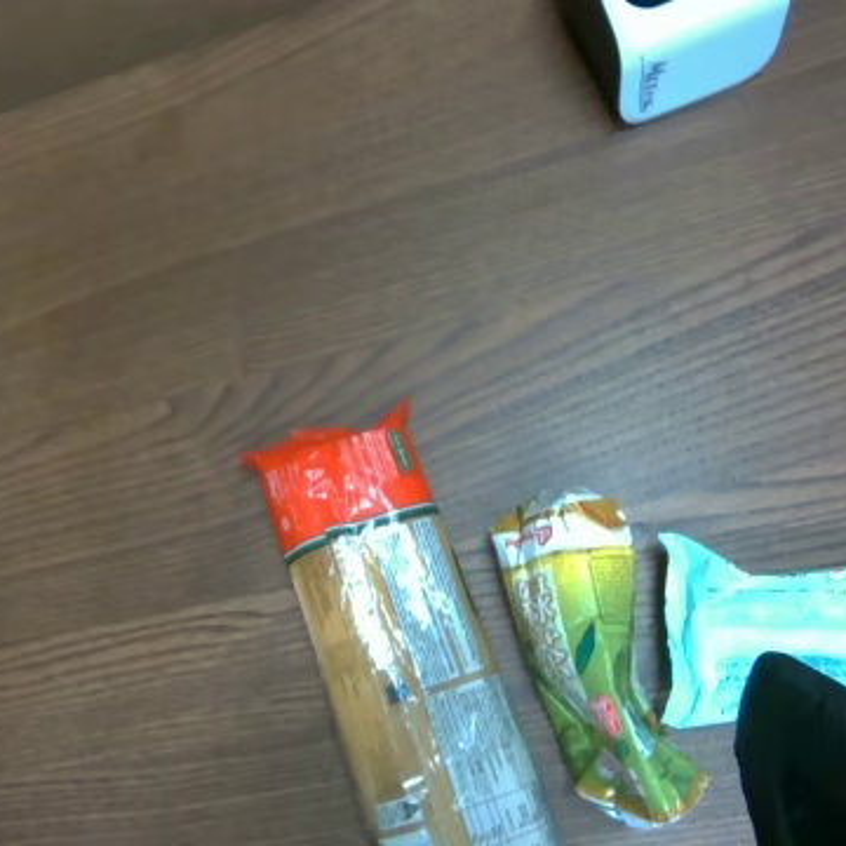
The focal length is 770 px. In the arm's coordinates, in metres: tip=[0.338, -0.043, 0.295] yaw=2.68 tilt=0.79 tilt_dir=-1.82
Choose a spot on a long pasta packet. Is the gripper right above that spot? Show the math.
Long pasta packet: at (433, 748)
Where the gripper would land: (446, 679)
Error right in the image ≈ -0.007 m
Error up in the image ≈ -0.029 m
Image right, in the arm's axes = (cos(yaw), sin(yaw)) = (cos(2.68), sin(2.68)) = (-0.895, 0.445)
Image up, in the arm's axes = (-sin(yaw), cos(yaw)) = (-0.445, -0.895)
Move = error right × image right + error up × image up = -0.007 × (-0.895, 0.445) + (-0.029) × (-0.445, -0.895) = (0.019, 0.023) m
Goal = tip + move = (0.338, -0.043) + (0.019, 0.023) = (0.357, -0.020) m
Distance to move = √(0.019² + 0.023²) = 0.030 m
Lined up (within 0.02 m)? 0.030 ≥ 0.02, so no
